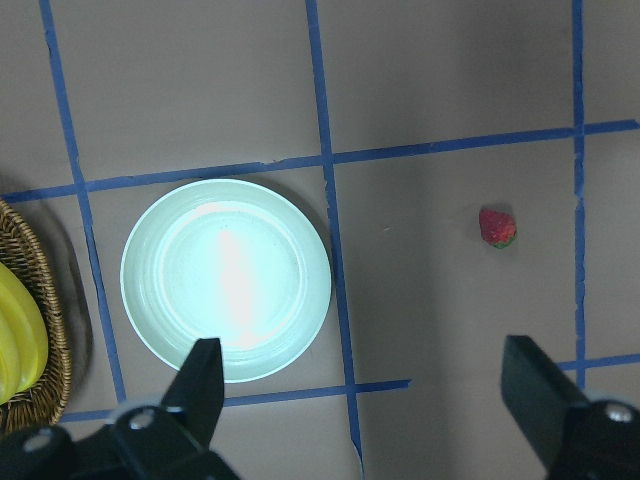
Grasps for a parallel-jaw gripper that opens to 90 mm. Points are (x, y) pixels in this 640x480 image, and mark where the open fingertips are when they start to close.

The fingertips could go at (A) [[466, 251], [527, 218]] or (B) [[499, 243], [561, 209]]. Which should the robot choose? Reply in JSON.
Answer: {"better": "A", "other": "finger_hits_object"}

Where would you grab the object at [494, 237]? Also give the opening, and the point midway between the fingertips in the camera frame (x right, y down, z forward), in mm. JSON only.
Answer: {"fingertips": [[466, 217], [520, 237]], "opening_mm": 56, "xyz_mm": [159, -10, 449]}

